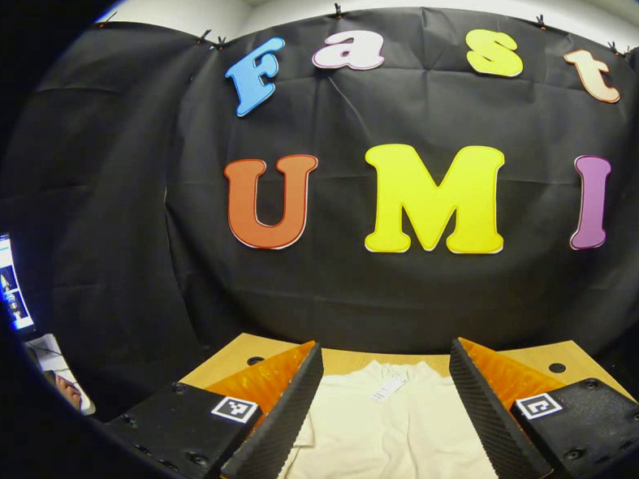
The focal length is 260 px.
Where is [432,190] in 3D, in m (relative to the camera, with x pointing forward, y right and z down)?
(0.562, 0.262, -0.135)

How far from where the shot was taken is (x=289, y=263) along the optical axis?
2.358 ft

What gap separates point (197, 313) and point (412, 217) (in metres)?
0.85

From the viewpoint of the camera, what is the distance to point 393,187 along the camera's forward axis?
23.44 inches

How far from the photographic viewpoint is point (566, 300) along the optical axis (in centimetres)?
46.7

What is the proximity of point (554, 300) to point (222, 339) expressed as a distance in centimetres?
113.6

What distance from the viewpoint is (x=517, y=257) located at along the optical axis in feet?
1.64

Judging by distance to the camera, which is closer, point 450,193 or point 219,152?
point 450,193

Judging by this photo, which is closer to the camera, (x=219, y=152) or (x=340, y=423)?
(x=340, y=423)

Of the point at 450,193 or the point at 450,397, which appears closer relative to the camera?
the point at 450,397

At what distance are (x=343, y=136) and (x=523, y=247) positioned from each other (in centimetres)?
56.9

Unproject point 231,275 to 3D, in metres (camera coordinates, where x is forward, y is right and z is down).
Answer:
(0.792, -0.285, 0.126)

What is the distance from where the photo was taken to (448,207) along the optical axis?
55.2 centimetres

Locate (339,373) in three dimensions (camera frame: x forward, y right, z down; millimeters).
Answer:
(583, 30, 387)

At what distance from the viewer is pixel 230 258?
78.7 centimetres

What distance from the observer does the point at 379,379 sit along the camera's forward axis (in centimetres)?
53.3

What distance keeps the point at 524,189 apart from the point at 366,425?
2.325 ft

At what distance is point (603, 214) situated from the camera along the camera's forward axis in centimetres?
37.9

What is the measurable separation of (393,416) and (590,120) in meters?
1.02

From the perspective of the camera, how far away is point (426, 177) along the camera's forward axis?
0.56m

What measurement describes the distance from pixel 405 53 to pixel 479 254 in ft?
2.28
